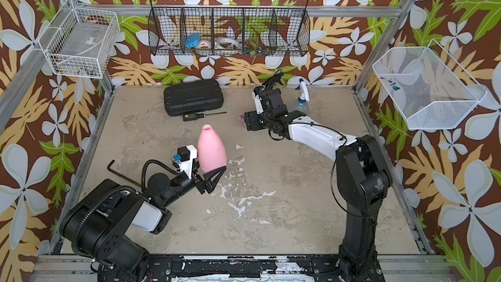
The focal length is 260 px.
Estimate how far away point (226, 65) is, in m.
1.182
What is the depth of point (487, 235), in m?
0.648
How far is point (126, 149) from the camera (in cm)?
102.5
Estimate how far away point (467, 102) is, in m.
0.706
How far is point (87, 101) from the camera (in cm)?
108.3
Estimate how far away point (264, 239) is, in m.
0.818
